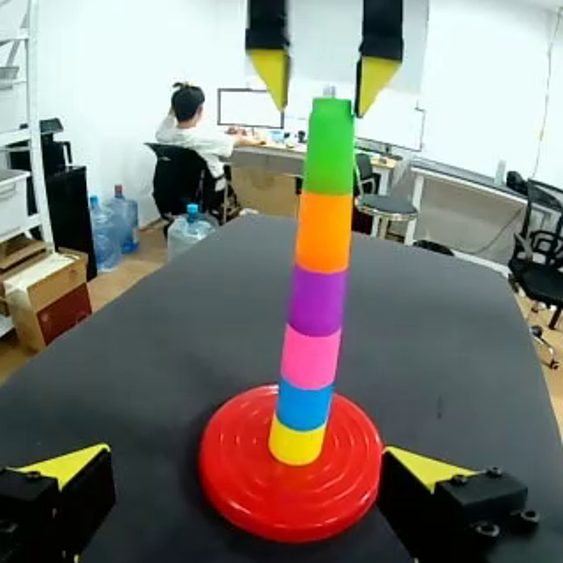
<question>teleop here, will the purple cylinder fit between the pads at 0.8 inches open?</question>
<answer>No</answer>
